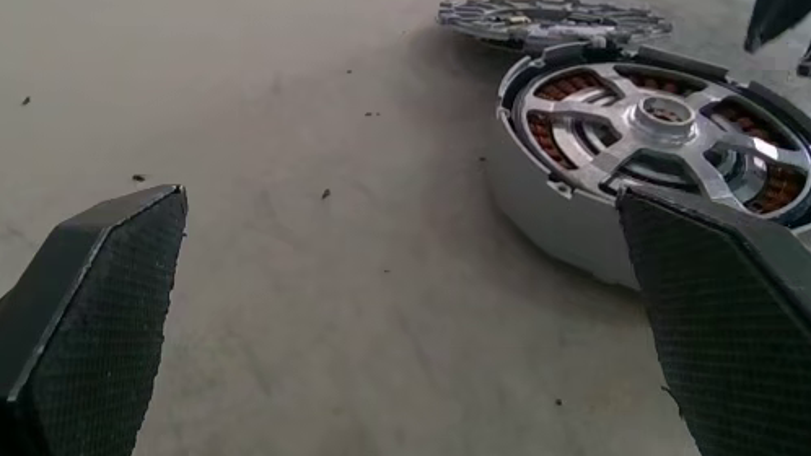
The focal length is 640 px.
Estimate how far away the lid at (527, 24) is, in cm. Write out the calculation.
Actual span ≈ 9.3 cm
Edge pixels: (438, 20), (669, 31)
Span in the image = √((669 − 438)² + (31 − 20)²) = 231 px
Depth = focal length × actual span ÷ span in the image = 640 × 9.3 ÷ 231 = 25.8 cm
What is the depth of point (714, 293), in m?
0.08
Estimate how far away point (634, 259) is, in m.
0.10
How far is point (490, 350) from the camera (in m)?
0.15
